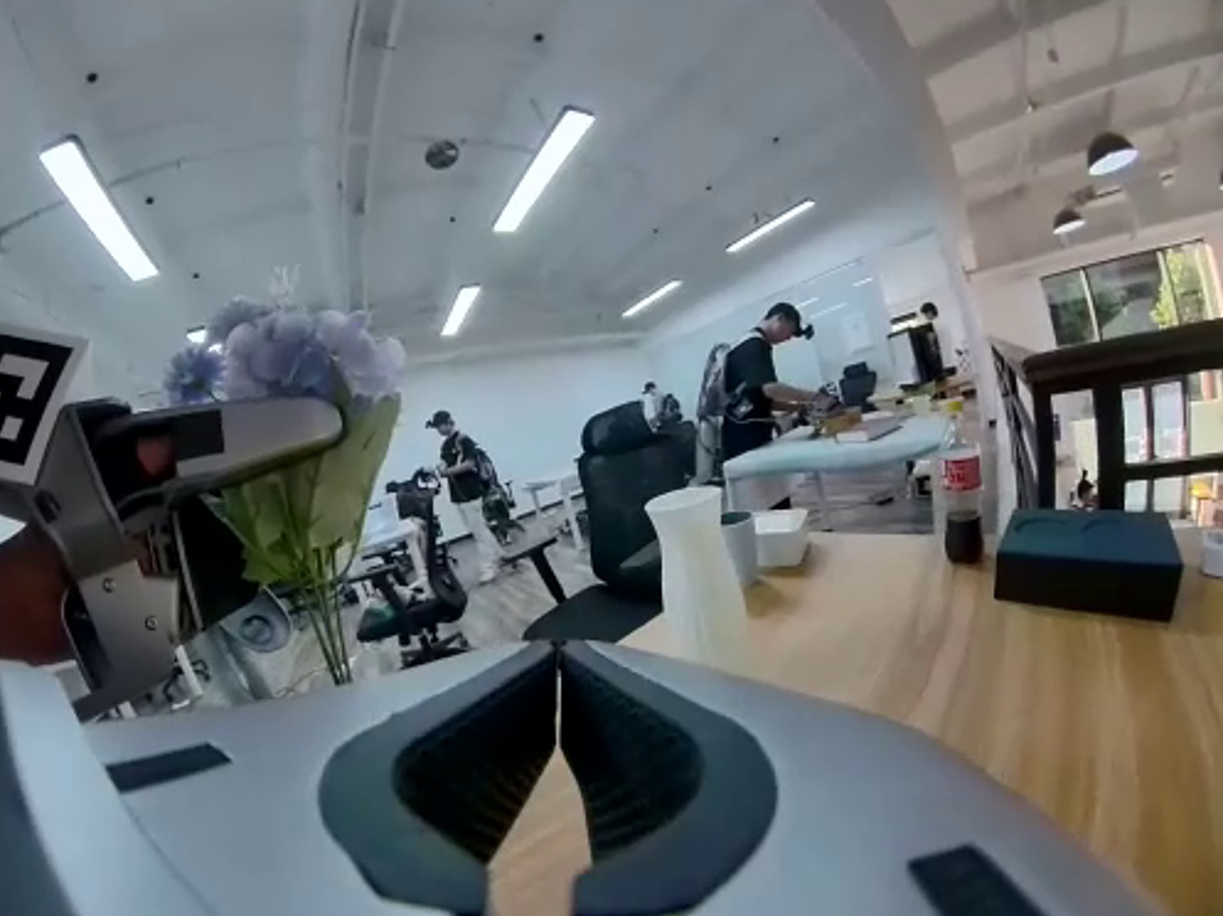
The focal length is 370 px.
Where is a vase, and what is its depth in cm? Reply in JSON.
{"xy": [697, 574], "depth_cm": 34.4}
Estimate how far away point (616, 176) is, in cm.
336.5
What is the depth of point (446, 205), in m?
3.148
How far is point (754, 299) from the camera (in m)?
4.902
